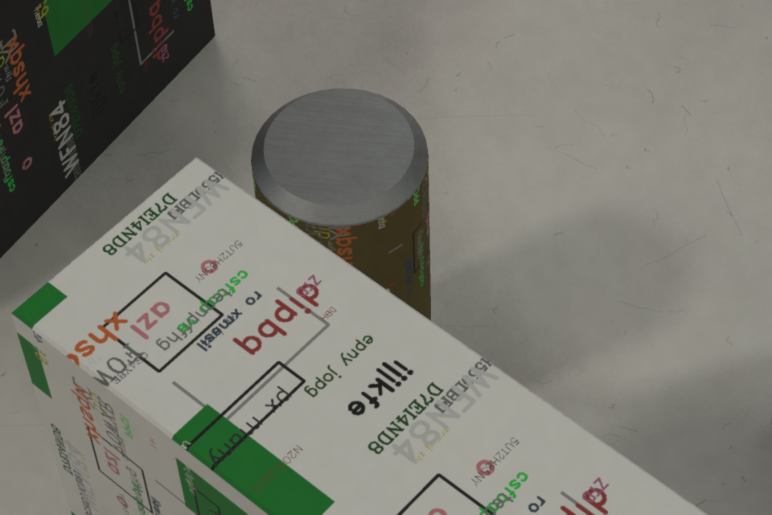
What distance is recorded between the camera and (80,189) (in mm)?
776

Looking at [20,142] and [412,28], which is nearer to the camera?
[20,142]

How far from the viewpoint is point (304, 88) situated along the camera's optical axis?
2.635ft

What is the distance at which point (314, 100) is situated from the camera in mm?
621

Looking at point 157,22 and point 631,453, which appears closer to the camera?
point 631,453

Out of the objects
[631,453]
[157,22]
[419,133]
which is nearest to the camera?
[419,133]

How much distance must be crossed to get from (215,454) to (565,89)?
381 millimetres

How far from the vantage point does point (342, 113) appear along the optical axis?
0.618 meters

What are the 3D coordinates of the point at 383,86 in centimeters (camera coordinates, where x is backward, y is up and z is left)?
(-80.3, 6.7, 0.1)

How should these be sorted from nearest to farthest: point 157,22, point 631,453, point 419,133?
point 419,133, point 631,453, point 157,22

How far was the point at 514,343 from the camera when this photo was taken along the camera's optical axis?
72.8 cm

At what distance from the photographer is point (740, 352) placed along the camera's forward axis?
28.48 inches

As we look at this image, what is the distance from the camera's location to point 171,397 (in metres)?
0.459

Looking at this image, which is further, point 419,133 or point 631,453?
point 631,453

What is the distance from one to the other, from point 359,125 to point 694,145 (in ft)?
0.681

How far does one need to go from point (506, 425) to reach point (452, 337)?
2.6 cm

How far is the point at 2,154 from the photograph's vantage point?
726mm

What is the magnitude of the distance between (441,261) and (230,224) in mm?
269

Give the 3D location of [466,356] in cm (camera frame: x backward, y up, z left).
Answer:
(-46.4, -2.2, -1.8)

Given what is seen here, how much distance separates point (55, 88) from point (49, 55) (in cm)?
1.7

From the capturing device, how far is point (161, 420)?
45.6 cm

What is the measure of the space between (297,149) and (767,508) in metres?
0.207

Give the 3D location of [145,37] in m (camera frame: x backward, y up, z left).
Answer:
(-0.774, 0.083, 0.091)
